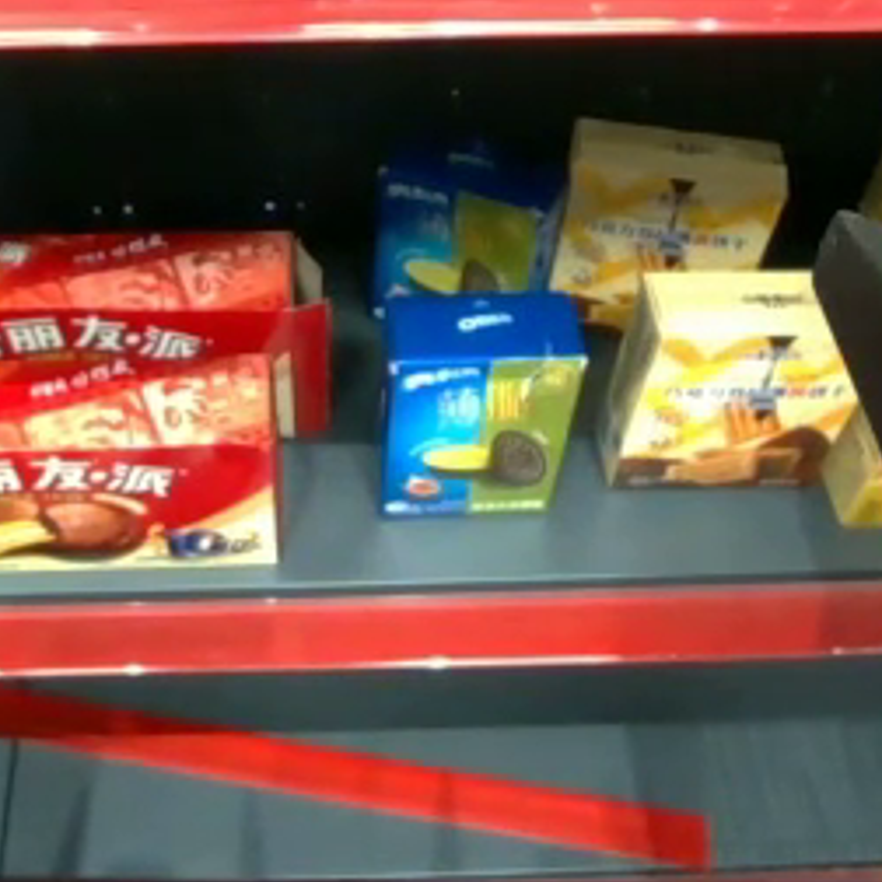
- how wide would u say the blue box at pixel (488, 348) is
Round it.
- 4 inches
